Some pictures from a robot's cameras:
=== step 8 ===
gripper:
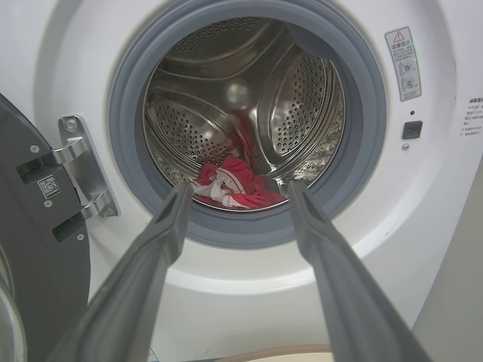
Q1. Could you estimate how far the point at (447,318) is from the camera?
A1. around 56.2 centimeters

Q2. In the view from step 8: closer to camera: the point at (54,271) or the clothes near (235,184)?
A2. the point at (54,271)

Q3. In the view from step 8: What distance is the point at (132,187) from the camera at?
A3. around 33.8 centimeters

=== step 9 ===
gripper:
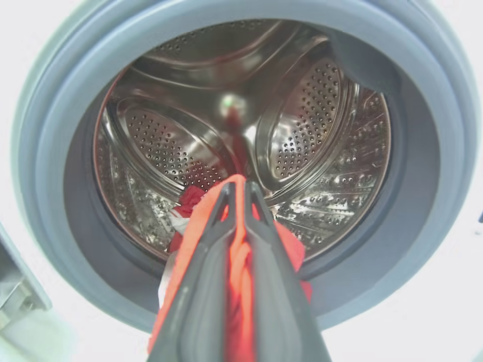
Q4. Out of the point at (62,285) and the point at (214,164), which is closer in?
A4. the point at (62,285)

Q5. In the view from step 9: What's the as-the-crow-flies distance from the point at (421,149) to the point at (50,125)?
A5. around 26.9 centimeters

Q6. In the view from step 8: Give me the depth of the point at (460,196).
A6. around 34.4 centimeters

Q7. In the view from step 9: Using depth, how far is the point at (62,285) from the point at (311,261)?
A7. around 28.1 centimeters

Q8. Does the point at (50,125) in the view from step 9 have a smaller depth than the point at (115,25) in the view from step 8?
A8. yes

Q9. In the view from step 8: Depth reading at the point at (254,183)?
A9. around 68.6 centimeters

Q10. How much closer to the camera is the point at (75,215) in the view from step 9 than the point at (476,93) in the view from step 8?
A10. 6.5 centimeters

